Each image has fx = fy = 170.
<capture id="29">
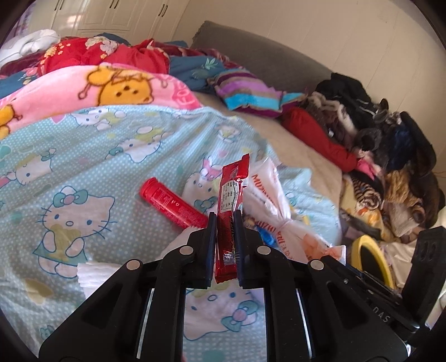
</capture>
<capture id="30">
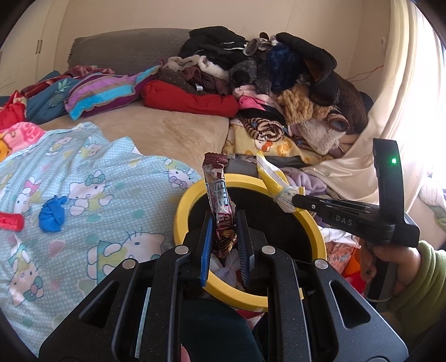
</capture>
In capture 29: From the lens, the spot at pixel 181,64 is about 621 millimeters away.
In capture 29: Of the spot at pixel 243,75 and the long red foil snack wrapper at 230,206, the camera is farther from the spot at pixel 243,75.
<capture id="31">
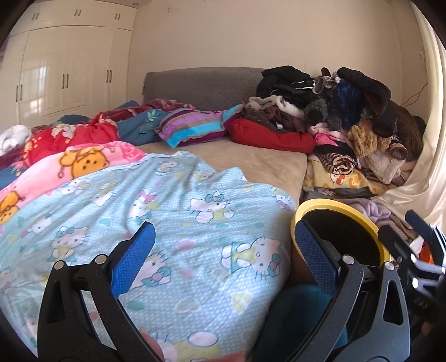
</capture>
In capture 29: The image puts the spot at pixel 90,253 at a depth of 125 millimeters.
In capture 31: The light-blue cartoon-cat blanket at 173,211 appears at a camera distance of 373 millimeters.
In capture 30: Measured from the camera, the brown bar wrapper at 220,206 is 117 millimeters away.
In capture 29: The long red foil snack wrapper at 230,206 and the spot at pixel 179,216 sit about 95 millimeters from each other.
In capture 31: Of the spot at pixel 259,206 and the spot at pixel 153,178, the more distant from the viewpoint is the spot at pixel 153,178.
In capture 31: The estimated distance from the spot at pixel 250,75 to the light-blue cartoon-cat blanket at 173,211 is 1575 millimeters.
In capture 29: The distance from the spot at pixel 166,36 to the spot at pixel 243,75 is 2424 millimeters.
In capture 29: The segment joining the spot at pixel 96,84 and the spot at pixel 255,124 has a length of 582 millimeters.
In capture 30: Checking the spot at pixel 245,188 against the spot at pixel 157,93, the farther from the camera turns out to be the spot at pixel 157,93.
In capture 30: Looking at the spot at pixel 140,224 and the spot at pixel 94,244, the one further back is the spot at pixel 140,224.
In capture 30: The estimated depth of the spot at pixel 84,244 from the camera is 171 millimeters.
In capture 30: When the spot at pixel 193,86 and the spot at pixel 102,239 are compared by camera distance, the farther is the spot at pixel 193,86.
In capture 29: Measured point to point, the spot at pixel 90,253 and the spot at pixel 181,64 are 762 millimeters apart.
